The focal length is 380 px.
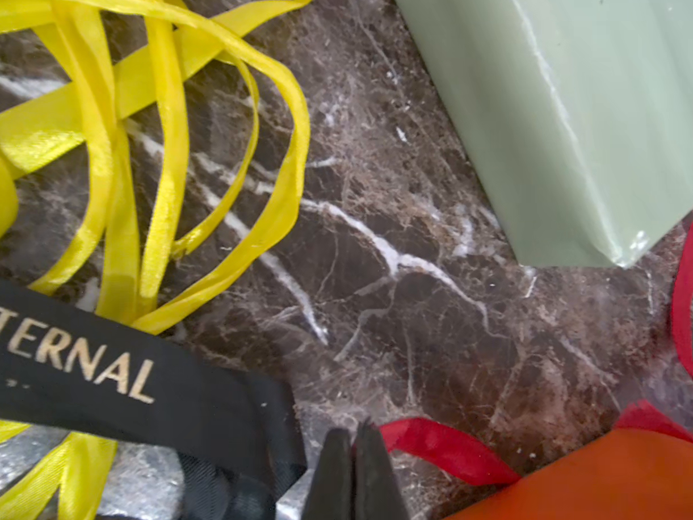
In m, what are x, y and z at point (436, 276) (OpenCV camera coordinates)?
(0.044, 0.007, 0.186)

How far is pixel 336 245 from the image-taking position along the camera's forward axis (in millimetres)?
170

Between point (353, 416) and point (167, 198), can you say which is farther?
point (353, 416)

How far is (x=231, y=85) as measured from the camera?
0.157 meters

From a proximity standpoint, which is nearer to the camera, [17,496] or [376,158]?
[17,496]

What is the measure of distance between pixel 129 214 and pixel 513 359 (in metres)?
0.186

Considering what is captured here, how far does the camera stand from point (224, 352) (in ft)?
0.505

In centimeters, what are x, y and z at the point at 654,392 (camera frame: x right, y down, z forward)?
(18.6, 7.4, 23.2)

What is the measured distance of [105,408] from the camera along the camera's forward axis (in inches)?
4.44

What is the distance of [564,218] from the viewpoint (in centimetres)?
15.2

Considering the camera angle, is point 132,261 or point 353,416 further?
point 353,416

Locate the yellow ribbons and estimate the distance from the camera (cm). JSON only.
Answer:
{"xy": [106, 70], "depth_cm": 12.8}

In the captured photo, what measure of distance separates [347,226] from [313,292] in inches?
1.24

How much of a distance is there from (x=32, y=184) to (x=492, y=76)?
17.6cm

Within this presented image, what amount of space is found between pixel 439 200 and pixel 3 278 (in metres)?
0.175

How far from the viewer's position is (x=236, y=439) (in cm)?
12.2

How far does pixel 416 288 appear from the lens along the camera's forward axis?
0.182 meters

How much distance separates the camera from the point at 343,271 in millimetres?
171
